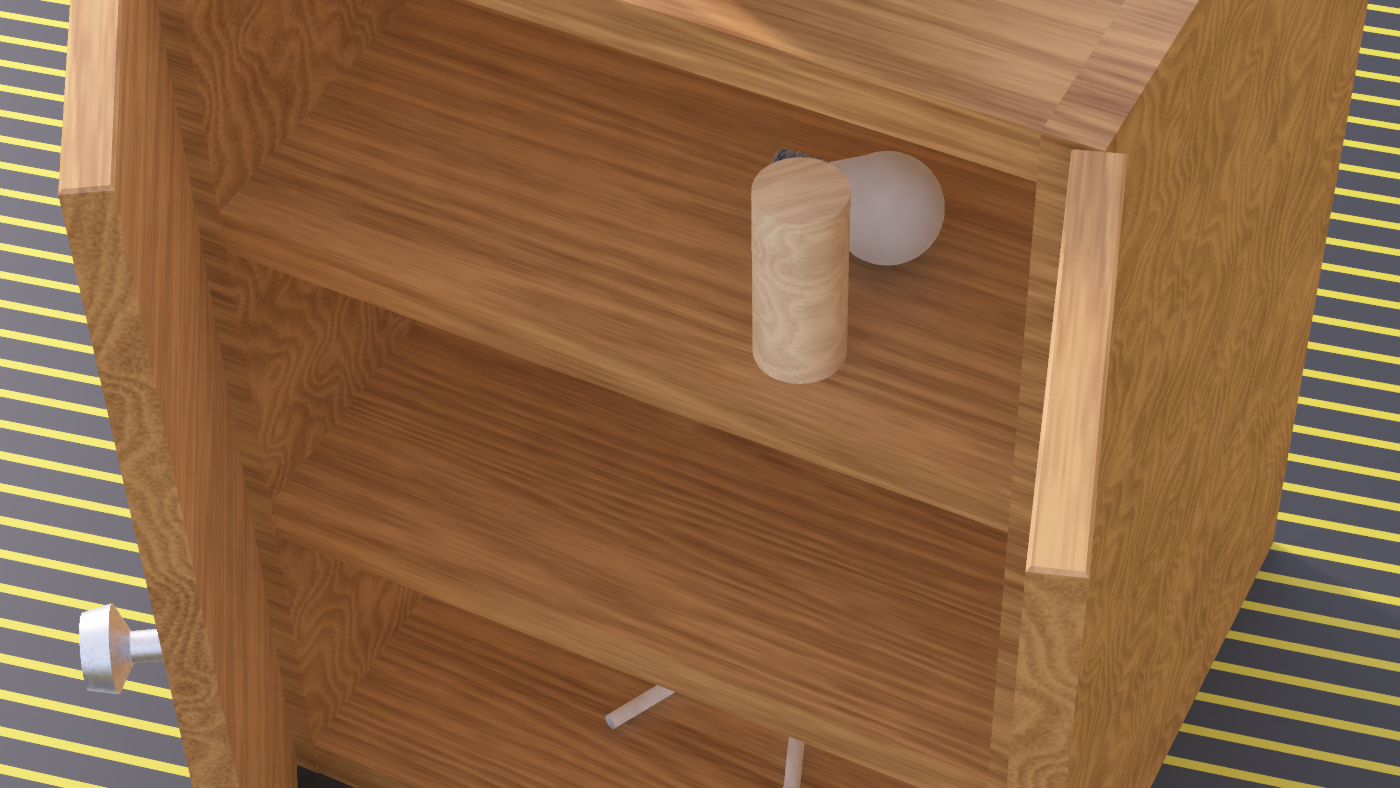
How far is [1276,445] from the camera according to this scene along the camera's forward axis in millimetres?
1174

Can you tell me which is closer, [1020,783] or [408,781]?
[1020,783]

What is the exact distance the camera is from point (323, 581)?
1124 mm

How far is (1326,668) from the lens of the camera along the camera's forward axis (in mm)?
1202

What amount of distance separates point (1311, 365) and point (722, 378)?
18.67 inches

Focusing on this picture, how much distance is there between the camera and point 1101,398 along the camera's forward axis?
2.353 ft

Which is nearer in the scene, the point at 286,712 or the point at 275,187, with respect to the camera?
the point at 275,187

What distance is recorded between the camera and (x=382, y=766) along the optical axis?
115.6 centimetres

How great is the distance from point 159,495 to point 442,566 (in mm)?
201

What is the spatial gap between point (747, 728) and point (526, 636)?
3.79 inches

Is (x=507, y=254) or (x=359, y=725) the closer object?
(x=507, y=254)

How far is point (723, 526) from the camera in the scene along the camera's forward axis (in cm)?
105.4

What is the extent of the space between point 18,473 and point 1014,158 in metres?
0.62

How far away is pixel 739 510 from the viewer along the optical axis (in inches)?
41.67

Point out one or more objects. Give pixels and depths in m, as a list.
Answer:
- cylinder [800, 269]: 0.877 m

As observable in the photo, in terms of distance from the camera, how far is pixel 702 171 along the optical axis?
0.97m

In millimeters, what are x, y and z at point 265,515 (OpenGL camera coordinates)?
(-150, -42, -1071)

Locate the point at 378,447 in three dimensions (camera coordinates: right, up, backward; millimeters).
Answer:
(-112, -19, -1082)
